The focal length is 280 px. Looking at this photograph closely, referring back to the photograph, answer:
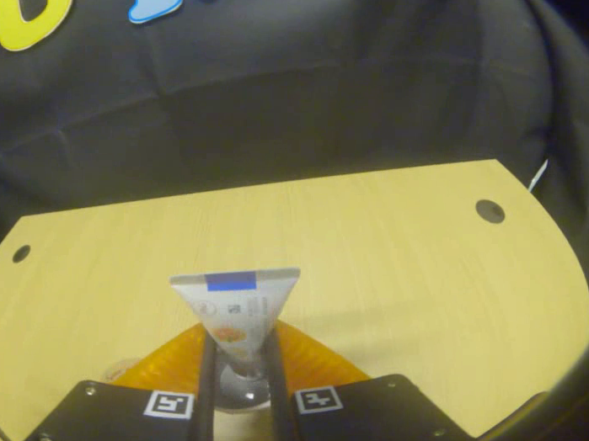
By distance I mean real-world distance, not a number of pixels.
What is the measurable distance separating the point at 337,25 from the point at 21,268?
2.523ft

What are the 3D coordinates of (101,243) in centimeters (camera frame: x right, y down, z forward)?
(-32.0, 5.0, 36.9)

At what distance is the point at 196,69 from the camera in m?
0.380

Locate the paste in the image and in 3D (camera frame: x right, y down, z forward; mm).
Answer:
[235,310], at (-23, 44, 107)

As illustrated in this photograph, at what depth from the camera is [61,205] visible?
0.490 meters

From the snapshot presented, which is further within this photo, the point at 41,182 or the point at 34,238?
the point at 41,182

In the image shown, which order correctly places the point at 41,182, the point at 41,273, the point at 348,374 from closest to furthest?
the point at 348,374 → the point at 41,273 → the point at 41,182

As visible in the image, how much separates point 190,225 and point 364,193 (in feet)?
0.913

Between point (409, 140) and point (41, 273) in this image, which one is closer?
point (41, 273)

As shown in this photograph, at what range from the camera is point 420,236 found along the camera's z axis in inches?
13.08

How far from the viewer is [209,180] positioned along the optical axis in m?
0.522

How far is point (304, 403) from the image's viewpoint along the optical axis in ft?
0.229

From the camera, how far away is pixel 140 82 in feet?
1.261

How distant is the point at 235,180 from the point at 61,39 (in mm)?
554

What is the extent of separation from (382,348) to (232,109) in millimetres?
461

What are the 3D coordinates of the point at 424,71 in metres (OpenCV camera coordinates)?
(0.261, -0.297, 0.389)

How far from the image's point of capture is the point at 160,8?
290 mm

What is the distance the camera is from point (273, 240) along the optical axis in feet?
1.178
